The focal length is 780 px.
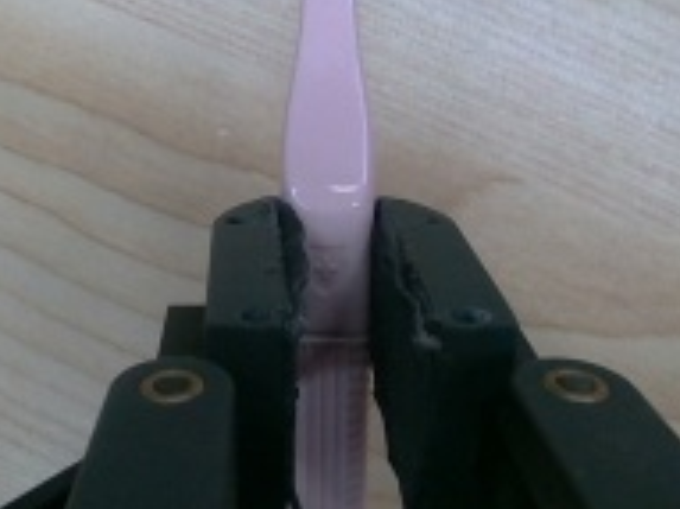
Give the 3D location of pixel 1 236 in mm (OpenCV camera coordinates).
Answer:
(-63, -3, 139)

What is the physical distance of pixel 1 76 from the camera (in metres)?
0.14

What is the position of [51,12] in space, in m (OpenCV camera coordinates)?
(-0.052, -0.044, 0.133)

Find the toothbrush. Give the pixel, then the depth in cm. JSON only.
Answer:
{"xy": [329, 119], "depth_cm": 8.7}

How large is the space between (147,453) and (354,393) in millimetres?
36

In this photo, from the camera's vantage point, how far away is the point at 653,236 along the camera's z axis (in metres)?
0.14

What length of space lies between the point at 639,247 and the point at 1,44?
11.9 centimetres

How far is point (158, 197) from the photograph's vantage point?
138 mm

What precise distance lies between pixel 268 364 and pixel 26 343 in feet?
0.28

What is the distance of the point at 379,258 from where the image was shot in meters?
0.09

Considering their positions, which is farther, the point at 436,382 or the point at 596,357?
the point at 596,357

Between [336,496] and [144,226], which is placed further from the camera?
[144,226]

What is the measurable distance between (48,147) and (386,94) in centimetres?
6.2

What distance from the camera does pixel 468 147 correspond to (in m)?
0.14

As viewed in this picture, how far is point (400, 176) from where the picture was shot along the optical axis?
0.14 metres

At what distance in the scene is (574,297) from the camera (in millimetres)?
140

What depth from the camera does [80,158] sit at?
0.14 metres
